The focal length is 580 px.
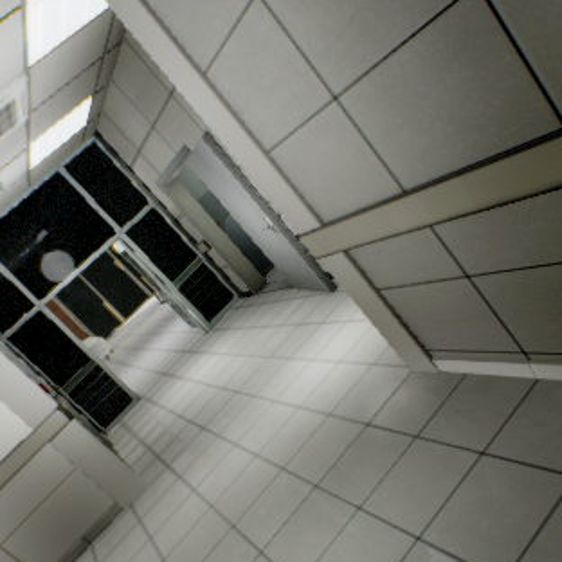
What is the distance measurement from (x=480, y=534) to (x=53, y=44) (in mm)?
4704

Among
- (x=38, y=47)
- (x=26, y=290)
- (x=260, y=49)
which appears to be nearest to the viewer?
(x=260, y=49)

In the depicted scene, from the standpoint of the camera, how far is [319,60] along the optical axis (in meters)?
2.38

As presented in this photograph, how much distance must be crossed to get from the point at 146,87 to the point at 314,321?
125 inches

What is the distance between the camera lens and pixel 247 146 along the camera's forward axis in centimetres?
317

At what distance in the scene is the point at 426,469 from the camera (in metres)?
2.78

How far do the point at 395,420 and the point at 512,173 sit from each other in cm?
178

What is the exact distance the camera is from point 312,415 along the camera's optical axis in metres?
4.16

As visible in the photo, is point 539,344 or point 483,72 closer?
point 483,72

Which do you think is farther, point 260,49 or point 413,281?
point 413,281

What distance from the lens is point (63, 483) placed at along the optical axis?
5145 millimetres

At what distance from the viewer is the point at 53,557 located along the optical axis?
5029 millimetres

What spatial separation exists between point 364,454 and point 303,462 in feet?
1.88

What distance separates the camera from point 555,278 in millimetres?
2274

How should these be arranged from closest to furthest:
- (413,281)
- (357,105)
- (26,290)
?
(357,105) → (413,281) → (26,290)

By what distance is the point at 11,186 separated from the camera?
24.7 feet

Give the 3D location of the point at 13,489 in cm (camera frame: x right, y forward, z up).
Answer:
(-242, 498, -190)

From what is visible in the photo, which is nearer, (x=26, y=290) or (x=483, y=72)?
(x=483, y=72)

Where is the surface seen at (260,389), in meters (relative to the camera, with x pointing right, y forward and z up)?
(-0.20, 5.37, -1.06)

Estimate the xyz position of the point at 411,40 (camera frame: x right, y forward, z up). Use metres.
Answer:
(0.43, 2.01, 0.77)

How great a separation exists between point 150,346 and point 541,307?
10719 millimetres

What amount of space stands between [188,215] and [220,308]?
1.71 metres

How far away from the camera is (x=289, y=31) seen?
240 cm
